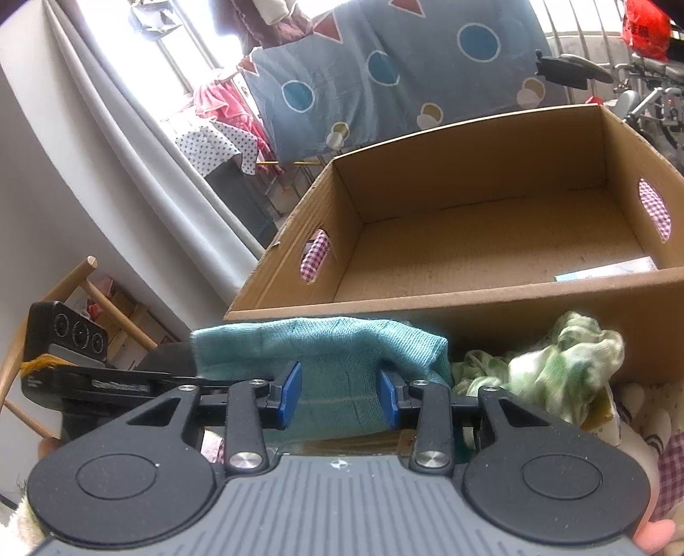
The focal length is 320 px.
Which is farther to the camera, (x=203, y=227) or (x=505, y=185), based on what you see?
(x=203, y=227)

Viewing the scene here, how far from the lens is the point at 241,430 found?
0.233ft

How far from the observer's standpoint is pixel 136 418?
7.0cm

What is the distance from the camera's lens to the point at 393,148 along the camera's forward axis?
36.1 centimetres

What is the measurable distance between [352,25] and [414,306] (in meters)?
1.688

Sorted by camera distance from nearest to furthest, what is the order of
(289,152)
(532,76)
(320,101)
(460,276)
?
(460,276), (532,76), (320,101), (289,152)

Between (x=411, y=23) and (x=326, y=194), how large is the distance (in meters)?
1.407

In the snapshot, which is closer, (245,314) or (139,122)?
(245,314)

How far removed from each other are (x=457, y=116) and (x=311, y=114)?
2.696 ft

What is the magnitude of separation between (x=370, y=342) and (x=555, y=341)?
81mm

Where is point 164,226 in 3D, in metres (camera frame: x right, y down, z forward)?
(-0.642, -0.245, 1.026)

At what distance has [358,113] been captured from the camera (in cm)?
156.4

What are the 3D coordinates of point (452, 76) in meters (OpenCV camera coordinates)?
(0.549, -1.065, 1.230)

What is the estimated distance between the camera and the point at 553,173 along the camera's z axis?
0.301 meters

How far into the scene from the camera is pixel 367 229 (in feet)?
1.459

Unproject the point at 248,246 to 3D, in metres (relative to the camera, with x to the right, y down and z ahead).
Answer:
(-0.381, -0.197, 1.280)

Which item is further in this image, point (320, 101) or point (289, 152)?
point (289, 152)

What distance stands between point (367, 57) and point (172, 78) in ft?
4.721

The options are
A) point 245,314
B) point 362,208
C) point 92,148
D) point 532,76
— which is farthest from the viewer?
point 532,76

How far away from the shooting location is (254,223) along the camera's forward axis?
1.524 meters

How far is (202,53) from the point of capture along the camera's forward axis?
1677 mm

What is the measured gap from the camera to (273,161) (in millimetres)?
1958
